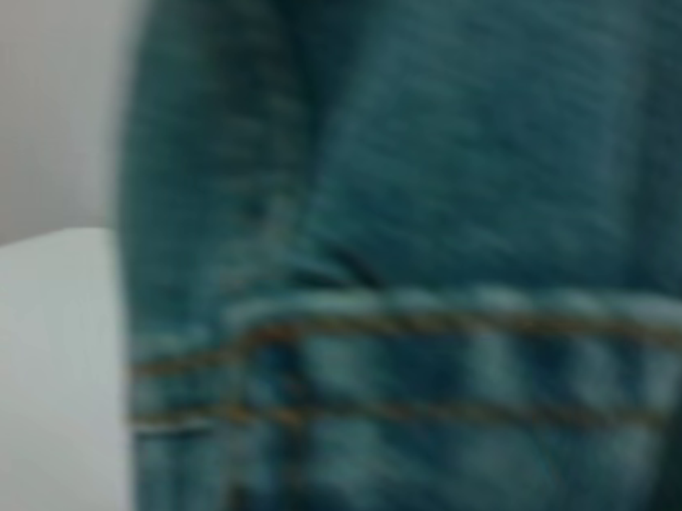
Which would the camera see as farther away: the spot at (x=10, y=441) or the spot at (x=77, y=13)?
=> The spot at (x=77, y=13) sits farther back.
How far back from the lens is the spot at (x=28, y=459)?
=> It's about 0.434 m away.
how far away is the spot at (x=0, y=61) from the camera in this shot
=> The depth is 0.632 m.
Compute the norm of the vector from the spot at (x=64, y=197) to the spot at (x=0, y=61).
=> Looks like 0.098 m.
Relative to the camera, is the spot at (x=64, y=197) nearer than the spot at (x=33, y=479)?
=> no
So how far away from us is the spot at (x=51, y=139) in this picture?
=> Roughly 0.652 m.
